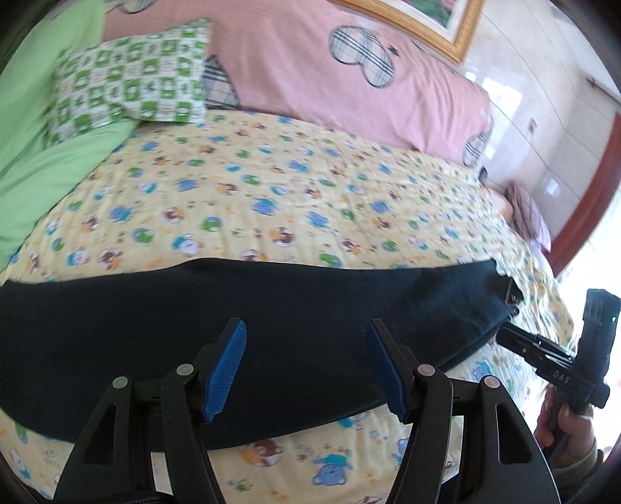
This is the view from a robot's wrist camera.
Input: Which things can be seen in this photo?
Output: Bed, pillow, pink cover, dark cloth, picture frame, grippers, hand
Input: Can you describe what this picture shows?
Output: A gripper is held over a bed with a dark cloth laid across it, while a hand at the right holds another black device near the cloth's end.
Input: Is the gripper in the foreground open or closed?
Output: Open
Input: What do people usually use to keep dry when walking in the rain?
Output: An umbrella or raincoat
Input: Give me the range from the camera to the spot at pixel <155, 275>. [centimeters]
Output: 19.6 cm
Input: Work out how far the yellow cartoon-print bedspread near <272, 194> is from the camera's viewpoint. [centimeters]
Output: 37.8 cm
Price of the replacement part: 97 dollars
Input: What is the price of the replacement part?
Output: The replacement part costs 97 dollars.
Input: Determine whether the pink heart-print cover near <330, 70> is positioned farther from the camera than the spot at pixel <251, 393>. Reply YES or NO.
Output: YES
